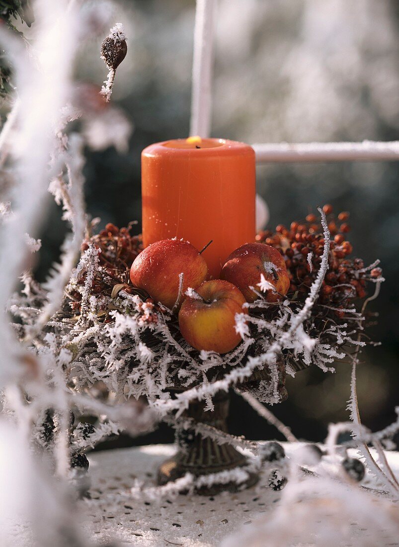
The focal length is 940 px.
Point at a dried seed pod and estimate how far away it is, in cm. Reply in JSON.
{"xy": [113, 52], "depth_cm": 57.3}
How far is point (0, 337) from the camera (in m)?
0.469
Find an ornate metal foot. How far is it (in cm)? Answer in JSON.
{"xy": [206, 451], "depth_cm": 73.3}
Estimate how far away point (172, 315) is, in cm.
62.4
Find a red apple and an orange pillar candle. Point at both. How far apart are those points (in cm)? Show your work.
Red apple: pixel (168, 270), depth ≈ 61.7 cm
Orange pillar candle: pixel (199, 195), depth ≈ 67.1 cm
Difference across the image ≈ 5.7 cm
Depth difference = 67.1 − 61.7 = 5.4 cm
Total distance = √(difference across the image² + depth difference²) = √(5.7² + 5.4²) = 7.9 cm
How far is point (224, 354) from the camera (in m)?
0.612
